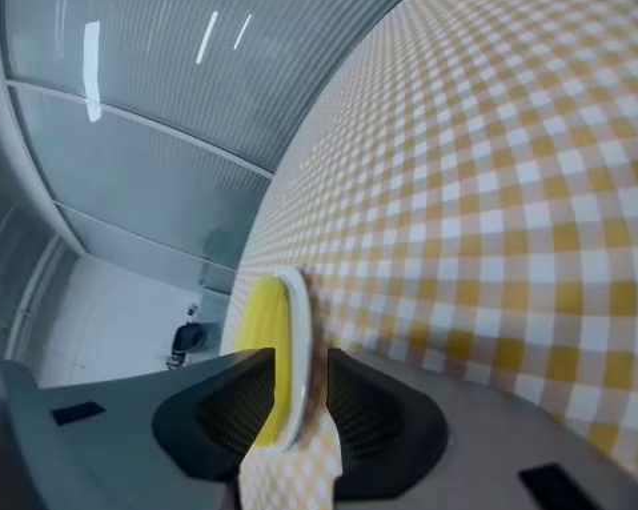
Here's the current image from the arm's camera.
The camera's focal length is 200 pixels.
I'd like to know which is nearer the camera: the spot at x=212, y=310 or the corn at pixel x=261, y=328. In the comparison between the spot at x=212, y=310 and the corn at pixel x=261, y=328, the closer to the camera is the corn at pixel x=261, y=328.
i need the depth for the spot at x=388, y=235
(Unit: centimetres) From where the picture was taken, the spot at x=388, y=235 is about 12.6cm away.
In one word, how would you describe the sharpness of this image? Soft
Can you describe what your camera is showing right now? A gripper with two black fingers is positioned around a yellow, ridged object on a white dish, on a yellow and white checkered surface beside a frosted, ribbed partition.
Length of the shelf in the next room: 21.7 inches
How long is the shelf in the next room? The shelf in the next room is 21.7 inches long.
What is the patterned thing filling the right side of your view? It is a yellow and white checkered cloth or table covering.
